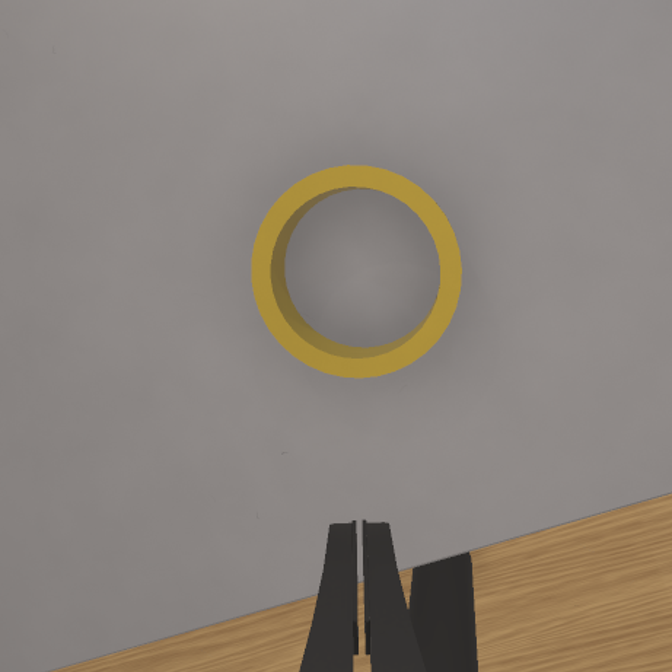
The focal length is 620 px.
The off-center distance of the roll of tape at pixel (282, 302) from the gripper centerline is 3 cm to the left.
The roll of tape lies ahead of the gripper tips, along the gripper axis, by 18 cm.
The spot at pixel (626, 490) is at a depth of 30 cm.
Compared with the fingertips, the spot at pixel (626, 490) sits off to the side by 13 cm to the right.
